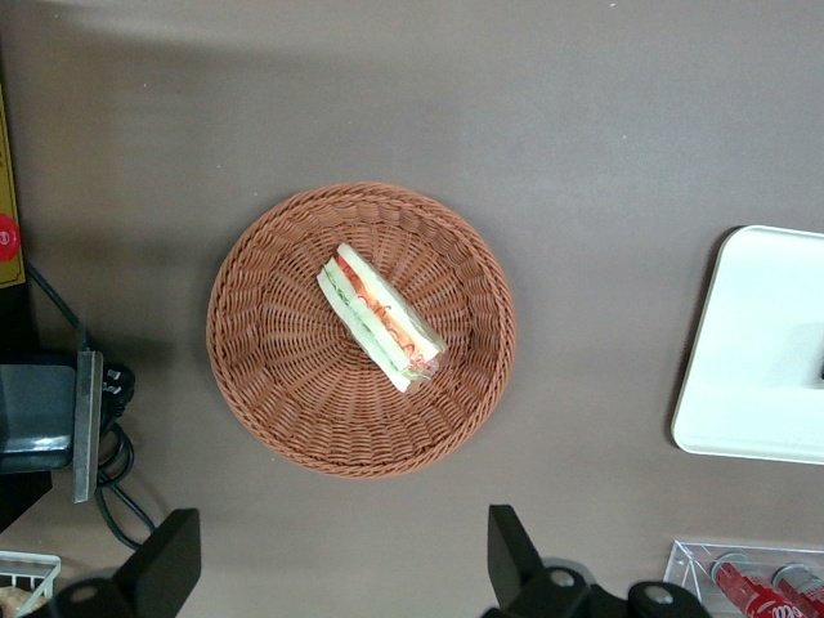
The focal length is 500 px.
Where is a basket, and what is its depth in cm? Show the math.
Location: (277, 399)
Edge pixels: (210, 357), (512, 304)
Size in the image = √((512 − 210)² + (357 − 304)²) = 307 px
Actual size ≈ 29.0 cm
Depth = focal length × actual size ÷ size in the image = 500 × 29.0 ÷ 307 = 47.2 cm
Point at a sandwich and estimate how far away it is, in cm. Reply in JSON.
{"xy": [383, 317], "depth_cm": 42.5}
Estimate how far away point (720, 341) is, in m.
0.556
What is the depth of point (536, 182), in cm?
50.5
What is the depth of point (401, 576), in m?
0.610
